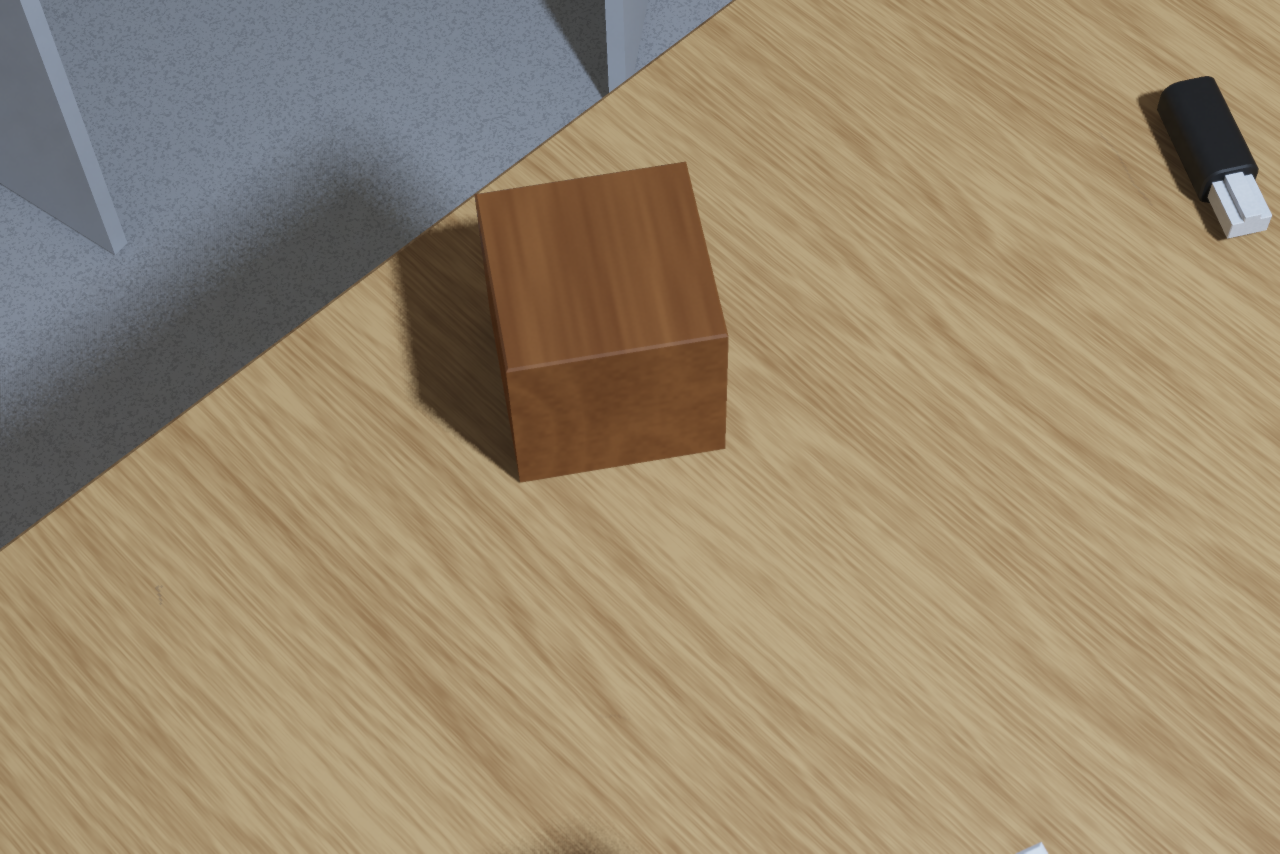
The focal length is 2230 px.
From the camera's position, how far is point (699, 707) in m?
0.547

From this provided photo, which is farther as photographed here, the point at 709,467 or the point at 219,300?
the point at 219,300

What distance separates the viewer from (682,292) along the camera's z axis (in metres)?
0.545

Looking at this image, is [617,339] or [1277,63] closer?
[617,339]

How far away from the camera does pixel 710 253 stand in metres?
0.618

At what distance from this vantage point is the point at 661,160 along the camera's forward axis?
635 millimetres

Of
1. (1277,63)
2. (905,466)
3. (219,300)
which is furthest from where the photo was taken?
(219,300)

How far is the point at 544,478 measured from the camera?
0.581 meters

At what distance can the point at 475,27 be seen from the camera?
185.4 cm

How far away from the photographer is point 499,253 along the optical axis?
0.552m

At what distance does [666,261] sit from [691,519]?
69 millimetres

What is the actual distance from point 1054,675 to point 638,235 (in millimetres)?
150

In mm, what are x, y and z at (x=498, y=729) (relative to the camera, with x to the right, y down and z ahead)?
(-35, 74, 545)

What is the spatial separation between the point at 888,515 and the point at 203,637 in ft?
0.580

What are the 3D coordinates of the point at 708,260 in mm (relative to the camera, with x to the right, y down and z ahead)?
(17, -41, 550)

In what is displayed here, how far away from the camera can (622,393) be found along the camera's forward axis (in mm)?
552

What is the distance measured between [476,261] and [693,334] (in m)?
0.101
